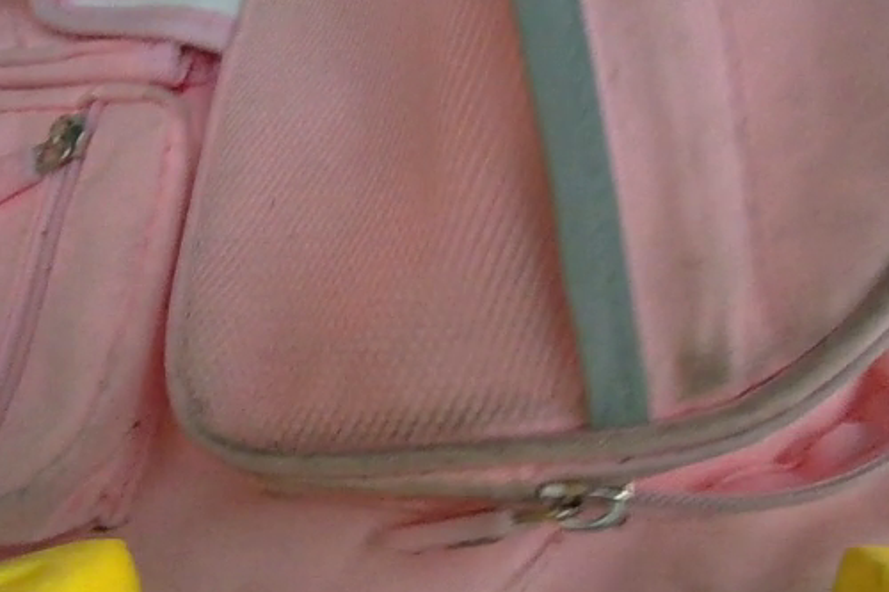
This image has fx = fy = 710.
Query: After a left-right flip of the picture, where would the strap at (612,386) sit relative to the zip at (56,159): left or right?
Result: left
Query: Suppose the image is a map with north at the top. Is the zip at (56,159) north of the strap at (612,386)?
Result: yes
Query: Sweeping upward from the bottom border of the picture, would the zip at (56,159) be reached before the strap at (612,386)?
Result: no
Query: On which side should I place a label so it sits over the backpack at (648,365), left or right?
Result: right
